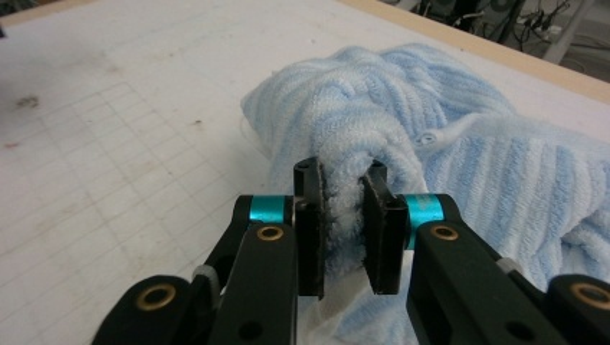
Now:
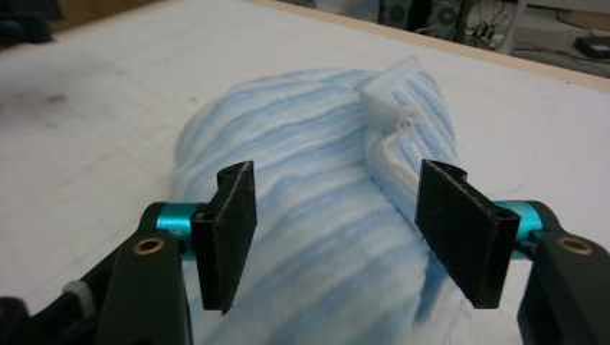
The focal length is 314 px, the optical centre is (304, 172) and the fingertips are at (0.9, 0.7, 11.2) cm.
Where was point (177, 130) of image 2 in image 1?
[171, 173]
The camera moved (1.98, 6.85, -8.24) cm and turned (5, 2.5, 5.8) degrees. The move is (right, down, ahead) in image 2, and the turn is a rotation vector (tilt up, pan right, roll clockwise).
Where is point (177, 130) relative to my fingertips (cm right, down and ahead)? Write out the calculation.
Same point in image 1: (171, 173)
Lens distortion: small
With the camera's turn undone = (171, 173) rotated by (-5, -2.5, -5.8) degrees = (156, 215)
Disparity in y = 215 - 130 = 85 px
Pixels from centre = 215 - 172 = 43 px
Depth = (focal length * move down - pixels from centre * move ahead) / disparity = (314 * 6.85 - 43 * (-8.24)) / 85 = (2150.9 - (-354.32)) / 85 = 2505.22 / 85 = 29.5 cm
Right of the camera = (x - centre x) * depth / focal length = (177 - 304) * 29.5 / 314 = -11.9 cm
Down from the camera = (y - centre y) * depth / focal length = (130 - 172) * 29.5 / 314 = -3.9 cm
From the fingertips = (right, down, depth) - fingertips = (-11.9, -3.9, 29.5) - (0.9, 0.7, 11.2) = (-12.8, -4.6, 18.3) cm
Would closing now pinch that exact spot? no
